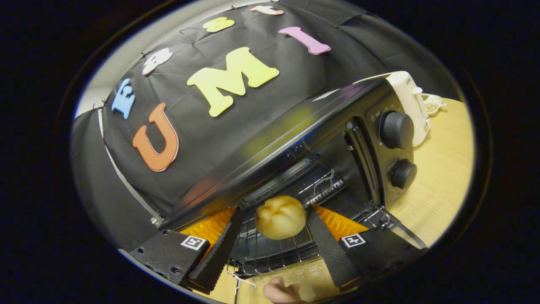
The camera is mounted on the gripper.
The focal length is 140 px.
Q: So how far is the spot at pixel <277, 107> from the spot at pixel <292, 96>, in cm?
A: 7.3cm
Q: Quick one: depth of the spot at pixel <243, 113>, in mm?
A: 452mm
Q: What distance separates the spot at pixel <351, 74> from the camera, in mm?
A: 427mm
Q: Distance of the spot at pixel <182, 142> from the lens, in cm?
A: 46.1cm
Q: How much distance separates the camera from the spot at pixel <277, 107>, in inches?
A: 17.6in
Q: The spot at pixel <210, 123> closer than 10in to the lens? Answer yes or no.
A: No
